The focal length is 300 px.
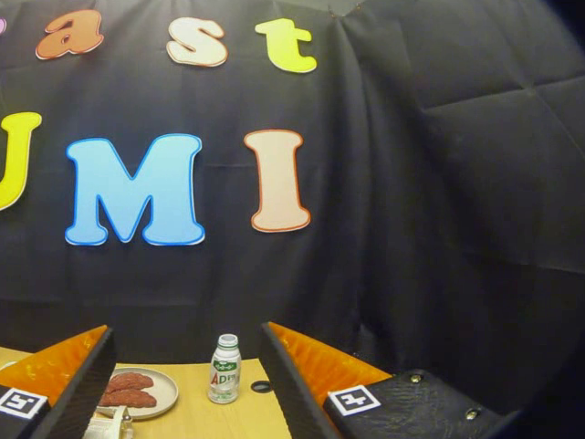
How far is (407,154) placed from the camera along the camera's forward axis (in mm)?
725

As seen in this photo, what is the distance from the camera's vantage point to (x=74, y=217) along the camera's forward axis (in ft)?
1.731

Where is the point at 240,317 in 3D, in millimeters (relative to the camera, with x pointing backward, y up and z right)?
(-686, -272, -113)

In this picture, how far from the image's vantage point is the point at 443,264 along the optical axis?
0.658m

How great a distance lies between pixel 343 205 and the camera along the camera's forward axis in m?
0.790

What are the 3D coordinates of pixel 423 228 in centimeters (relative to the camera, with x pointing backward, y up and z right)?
(-69.9, -2.7, 33.6)

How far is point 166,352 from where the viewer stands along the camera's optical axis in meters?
0.614

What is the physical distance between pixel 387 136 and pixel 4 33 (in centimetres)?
118.5

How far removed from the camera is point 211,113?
2.151ft

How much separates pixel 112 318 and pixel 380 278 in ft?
2.268

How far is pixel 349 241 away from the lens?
799 mm

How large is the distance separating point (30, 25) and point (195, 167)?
747mm

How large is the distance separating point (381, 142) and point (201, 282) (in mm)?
623

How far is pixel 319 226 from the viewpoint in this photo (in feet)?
2.504

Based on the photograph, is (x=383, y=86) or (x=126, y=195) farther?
(x=383, y=86)

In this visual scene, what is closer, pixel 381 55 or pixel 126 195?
pixel 126 195
